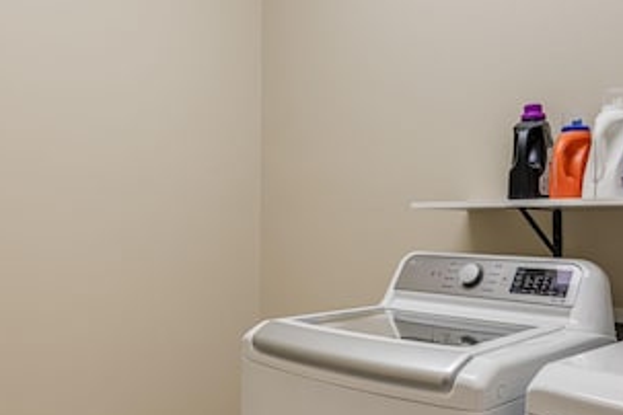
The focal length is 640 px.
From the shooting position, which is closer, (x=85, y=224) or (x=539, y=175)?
(x=539, y=175)

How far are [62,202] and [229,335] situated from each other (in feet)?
2.80

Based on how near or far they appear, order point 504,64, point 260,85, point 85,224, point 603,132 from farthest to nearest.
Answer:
1. point 260,85
2. point 85,224
3. point 504,64
4. point 603,132

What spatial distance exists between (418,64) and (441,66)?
0.31 ft

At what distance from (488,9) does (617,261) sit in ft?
2.88

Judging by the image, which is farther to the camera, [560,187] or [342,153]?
[342,153]

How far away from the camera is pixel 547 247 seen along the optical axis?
5.94 feet

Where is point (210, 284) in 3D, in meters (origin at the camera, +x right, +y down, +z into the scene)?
(-0.39, 0.31, 2.62)

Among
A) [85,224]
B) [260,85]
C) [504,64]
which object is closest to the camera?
[504,64]

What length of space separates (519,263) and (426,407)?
658mm

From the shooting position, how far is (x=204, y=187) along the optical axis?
261 centimetres

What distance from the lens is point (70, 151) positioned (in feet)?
7.39

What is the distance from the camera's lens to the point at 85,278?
7.48 ft

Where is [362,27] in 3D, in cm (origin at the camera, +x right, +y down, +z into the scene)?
(20, -65, 236)

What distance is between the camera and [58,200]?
2222 millimetres

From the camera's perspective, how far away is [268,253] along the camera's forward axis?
2747mm

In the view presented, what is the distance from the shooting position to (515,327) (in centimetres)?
145

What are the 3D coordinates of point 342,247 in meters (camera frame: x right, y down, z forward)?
(0.12, 0.16, 2.43)

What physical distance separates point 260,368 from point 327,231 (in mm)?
1131

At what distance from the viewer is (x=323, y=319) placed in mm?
1544

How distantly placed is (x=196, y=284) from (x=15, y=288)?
0.66 metres

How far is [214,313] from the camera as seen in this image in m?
2.63

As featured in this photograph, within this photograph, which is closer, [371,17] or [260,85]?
[371,17]
